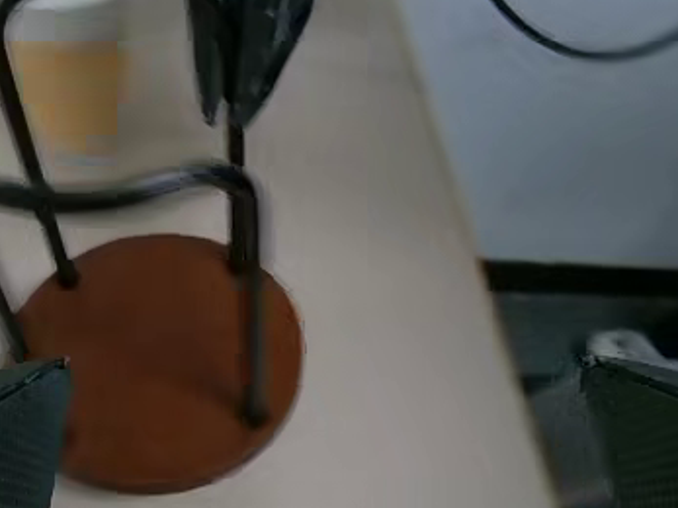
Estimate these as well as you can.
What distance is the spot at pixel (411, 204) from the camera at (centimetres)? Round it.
I'd say 40 centimetres.
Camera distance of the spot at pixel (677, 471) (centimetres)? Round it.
Somewhere near 9 centimetres.
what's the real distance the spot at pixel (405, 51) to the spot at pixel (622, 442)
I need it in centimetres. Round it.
About 41 centimetres apart.
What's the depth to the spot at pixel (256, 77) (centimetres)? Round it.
The depth is 21 centimetres.
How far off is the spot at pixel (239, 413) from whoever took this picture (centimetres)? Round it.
29 centimetres or so.
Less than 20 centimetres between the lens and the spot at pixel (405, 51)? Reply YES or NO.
NO
